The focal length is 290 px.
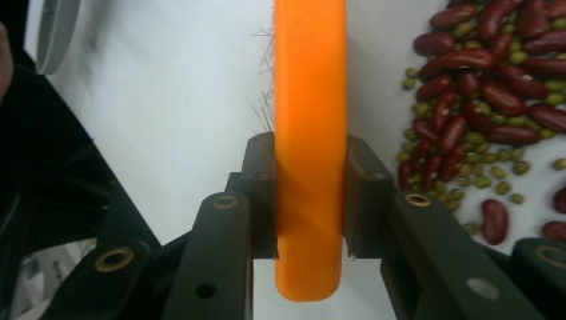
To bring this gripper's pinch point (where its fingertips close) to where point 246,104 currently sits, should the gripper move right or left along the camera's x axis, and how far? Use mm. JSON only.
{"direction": "left", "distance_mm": 30}

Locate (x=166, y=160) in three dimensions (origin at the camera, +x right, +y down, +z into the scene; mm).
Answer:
(-88, 1, 218)

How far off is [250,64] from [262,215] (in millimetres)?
123

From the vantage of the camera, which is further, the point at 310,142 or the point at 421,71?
the point at 421,71

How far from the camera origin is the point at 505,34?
0.10 m

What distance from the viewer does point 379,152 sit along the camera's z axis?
0.425 feet

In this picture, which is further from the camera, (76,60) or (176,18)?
(76,60)

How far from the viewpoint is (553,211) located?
0.322 feet

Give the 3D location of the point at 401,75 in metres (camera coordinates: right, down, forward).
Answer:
(0.050, -0.036, 0.123)

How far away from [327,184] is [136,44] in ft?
0.74

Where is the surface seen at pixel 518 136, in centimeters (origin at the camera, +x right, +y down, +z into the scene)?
(8.3, -0.8, 10.1)

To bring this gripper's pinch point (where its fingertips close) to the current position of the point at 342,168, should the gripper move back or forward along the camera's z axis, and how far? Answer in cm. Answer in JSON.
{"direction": "back", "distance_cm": 3.7}

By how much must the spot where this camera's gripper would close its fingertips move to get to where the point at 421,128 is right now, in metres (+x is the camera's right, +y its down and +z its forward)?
(0.048, -0.019, 0.005)

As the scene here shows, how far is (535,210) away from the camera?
0.10 m

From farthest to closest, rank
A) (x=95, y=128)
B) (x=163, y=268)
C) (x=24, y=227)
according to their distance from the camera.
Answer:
(x=24, y=227), (x=95, y=128), (x=163, y=268)

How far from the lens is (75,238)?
1.568 feet

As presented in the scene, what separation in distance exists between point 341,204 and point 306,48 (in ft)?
0.14

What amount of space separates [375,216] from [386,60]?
0.08 metres

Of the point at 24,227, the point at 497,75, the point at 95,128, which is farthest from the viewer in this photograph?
the point at 24,227

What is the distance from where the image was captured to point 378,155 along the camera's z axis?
0.13m

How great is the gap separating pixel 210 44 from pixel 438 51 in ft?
0.44

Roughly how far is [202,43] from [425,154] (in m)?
0.15

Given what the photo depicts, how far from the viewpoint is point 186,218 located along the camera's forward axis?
20.9 centimetres

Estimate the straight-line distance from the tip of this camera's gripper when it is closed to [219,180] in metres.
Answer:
0.09

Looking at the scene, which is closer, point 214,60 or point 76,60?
point 214,60

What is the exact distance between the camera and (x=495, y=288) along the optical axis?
0.04 m

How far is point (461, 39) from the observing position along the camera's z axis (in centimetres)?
11.0
